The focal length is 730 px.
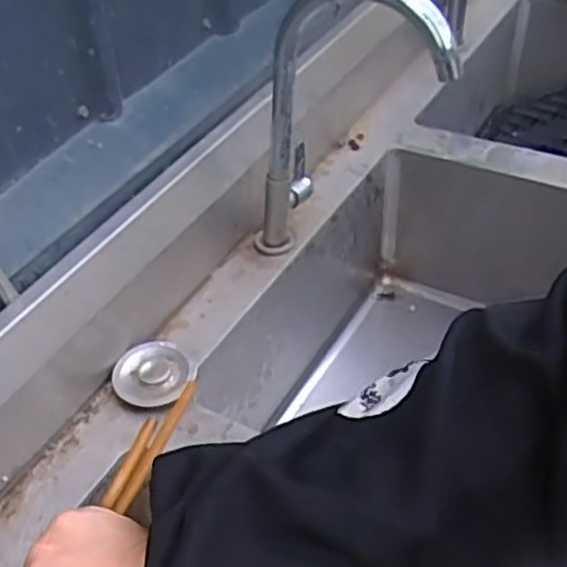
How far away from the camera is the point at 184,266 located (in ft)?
2.63

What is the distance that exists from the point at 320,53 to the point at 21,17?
376mm

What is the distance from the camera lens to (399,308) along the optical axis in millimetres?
1166

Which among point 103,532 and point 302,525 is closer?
point 302,525

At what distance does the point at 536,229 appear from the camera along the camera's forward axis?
1019mm

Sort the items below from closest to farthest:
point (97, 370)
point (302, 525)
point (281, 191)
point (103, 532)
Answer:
1. point (302, 525)
2. point (103, 532)
3. point (97, 370)
4. point (281, 191)

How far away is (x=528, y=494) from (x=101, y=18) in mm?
655

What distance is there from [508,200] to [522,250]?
84mm

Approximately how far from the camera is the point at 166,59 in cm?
88.9

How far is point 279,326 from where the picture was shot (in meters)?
0.92

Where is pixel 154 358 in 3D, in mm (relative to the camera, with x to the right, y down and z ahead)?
(-132, 77, 740)

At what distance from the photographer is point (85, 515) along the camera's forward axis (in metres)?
0.35

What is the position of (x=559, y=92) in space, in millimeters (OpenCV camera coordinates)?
(488, -337, 1359)

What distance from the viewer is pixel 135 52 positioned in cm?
82.9

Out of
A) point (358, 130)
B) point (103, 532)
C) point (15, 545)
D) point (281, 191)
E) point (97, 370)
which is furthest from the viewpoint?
point (358, 130)

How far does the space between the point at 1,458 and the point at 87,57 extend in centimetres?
41.0

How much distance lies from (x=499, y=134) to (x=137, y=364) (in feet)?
3.00

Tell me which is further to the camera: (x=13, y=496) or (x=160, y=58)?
(x=160, y=58)

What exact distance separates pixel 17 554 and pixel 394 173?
0.72 meters

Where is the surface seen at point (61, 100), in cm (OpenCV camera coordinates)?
(-22.4, -18.4, 73.8)

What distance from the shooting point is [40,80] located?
70.9 cm

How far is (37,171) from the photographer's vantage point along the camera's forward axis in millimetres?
714

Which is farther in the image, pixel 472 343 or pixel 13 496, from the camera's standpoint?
pixel 13 496
